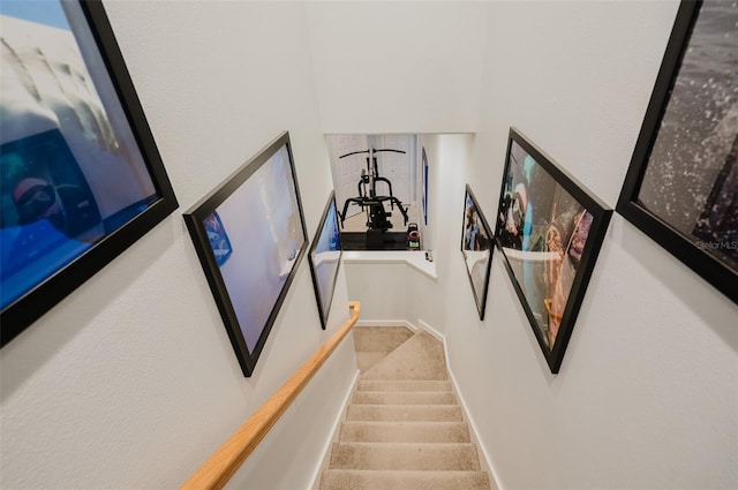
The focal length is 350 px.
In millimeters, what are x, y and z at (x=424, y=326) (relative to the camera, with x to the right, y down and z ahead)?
(771, 1129, 4855)

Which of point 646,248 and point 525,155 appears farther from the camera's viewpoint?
point 525,155

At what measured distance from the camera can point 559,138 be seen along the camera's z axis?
3.76ft

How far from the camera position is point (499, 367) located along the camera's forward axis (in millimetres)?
1888

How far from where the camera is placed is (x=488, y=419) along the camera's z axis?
7.15 ft

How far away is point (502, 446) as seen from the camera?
1913 mm

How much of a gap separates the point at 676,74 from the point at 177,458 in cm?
130

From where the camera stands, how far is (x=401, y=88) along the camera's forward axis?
2361mm

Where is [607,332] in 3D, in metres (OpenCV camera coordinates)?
(0.61, 0.22, 0.90)

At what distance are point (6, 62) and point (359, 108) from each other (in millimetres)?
2160

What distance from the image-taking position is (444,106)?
7.91 ft

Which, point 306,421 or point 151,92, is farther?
point 306,421

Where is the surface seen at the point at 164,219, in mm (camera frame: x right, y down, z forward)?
(-449, -56, 772)

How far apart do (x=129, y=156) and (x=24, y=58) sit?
0.70ft

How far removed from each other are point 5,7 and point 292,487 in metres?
1.95

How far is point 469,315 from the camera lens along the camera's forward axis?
271 cm

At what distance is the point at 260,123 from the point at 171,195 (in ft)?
2.17

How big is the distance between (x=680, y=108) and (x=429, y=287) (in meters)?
4.01

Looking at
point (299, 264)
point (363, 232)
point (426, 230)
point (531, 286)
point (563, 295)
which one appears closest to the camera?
point (563, 295)

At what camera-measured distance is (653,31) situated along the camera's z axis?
712 millimetres

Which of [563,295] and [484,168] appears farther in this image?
[484,168]

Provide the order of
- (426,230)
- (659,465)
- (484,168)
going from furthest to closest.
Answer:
(426,230) → (484,168) → (659,465)

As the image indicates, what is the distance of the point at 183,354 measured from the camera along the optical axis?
0.84 m
